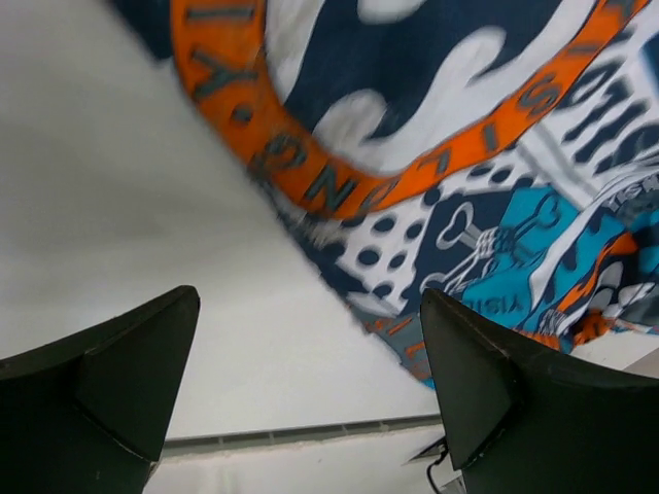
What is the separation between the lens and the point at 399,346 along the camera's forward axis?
0.948 feet

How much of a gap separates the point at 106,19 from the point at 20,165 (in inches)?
2.25

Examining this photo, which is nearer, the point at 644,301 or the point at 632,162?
the point at 632,162

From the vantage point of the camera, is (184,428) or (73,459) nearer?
(73,459)

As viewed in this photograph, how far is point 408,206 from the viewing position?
0.184m

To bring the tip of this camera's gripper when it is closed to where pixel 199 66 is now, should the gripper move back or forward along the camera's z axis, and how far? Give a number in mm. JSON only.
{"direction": "back", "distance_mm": 25}

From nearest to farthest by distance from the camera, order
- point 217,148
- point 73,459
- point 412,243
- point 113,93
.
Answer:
point 73,459, point 113,93, point 217,148, point 412,243

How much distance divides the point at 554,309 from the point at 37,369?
0.330 metres

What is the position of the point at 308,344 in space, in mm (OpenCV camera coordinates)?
(-9, 63, 275)

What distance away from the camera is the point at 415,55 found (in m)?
0.142

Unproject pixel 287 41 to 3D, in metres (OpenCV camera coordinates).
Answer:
(-0.011, -0.066, 0.126)

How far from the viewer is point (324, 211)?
16.8cm

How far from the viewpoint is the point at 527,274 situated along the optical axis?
0.871ft

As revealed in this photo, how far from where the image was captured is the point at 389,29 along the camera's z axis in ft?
0.437

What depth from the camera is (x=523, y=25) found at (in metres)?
0.147

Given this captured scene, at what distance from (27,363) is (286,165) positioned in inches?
4.04

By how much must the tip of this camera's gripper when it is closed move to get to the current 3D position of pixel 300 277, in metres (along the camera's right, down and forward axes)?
(-0.006, -0.002, 0.071)

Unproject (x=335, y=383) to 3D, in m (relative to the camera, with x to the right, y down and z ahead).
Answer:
(0.011, 0.110, 0.335)

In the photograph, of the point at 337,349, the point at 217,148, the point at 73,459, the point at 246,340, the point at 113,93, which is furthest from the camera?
the point at 337,349

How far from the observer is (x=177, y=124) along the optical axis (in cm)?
13.9

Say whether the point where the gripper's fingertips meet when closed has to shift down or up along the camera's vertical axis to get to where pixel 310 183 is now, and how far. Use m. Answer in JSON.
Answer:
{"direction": "up", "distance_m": 0.043}

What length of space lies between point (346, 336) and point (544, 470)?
0.215m

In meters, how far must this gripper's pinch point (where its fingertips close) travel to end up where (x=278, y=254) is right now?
0.058

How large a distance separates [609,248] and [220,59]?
11.82 inches

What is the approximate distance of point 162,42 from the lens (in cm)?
11.8

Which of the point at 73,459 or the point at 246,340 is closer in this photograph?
the point at 73,459
